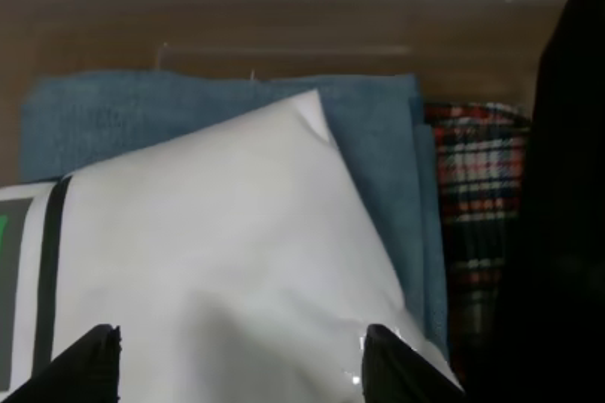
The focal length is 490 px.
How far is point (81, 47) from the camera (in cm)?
19.7
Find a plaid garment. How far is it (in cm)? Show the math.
Location: (476, 191)
Edge pixels: (477, 103), (477, 358)
Span in the image = 358 - 103 = 255 px
Real span: about 12.6 cm
Distance from the camera = focal length * real span / span in the image = 490 * 12.6 / 255 = 24.2 cm
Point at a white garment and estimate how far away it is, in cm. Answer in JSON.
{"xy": [216, 236], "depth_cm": 15.0}
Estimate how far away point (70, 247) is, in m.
0.149
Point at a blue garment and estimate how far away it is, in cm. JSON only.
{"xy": [142, 118], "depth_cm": 17.5}
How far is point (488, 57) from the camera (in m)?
0.232
